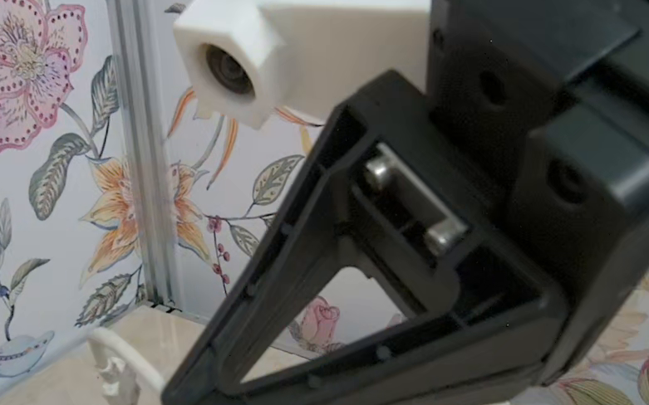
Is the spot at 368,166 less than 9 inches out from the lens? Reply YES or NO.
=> YES
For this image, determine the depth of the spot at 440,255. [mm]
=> 109
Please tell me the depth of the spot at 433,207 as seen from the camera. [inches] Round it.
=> 4
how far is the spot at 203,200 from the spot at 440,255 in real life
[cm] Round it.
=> 66
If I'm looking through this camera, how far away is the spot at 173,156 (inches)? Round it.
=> 29
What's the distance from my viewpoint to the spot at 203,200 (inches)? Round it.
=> 29
